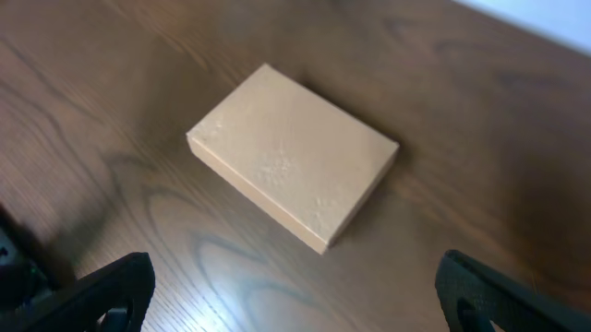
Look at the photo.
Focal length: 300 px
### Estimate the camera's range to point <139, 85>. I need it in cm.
About 52.6 centimeters from the camera.

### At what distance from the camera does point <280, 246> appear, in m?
Around 0.405 meters.

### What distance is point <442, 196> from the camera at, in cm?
Somewhere near 40.1 centimeters.

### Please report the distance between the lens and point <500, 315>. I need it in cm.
It's about 6.7 centimeters away.

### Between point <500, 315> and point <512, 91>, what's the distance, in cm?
Straight line: 48.7 centimeters.

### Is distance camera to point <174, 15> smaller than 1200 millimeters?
yep

